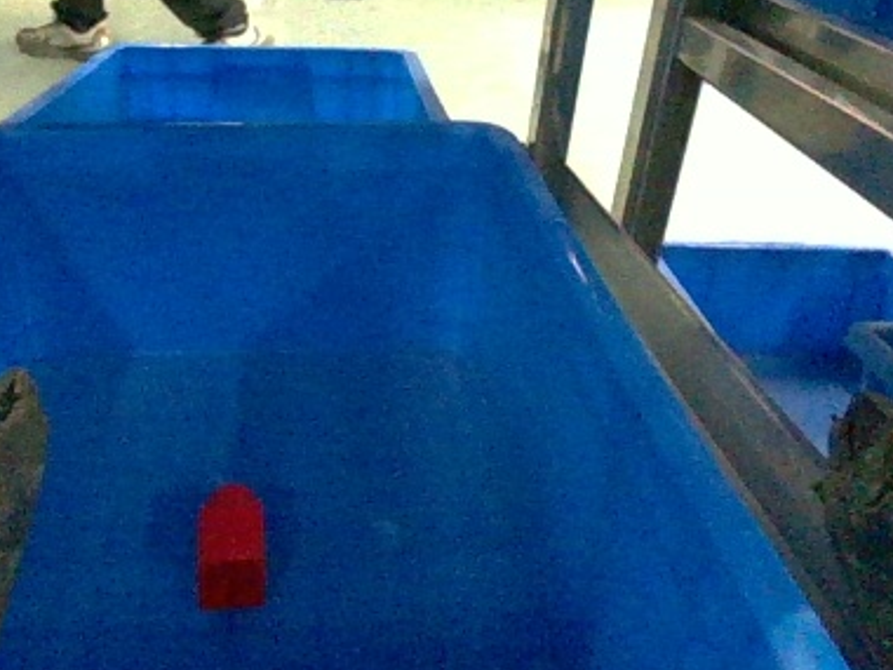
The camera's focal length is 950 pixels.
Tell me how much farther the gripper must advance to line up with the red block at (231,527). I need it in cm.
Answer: 23.8
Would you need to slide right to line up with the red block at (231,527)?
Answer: No
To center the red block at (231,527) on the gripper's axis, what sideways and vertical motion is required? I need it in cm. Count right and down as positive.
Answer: -6.3, 29.0
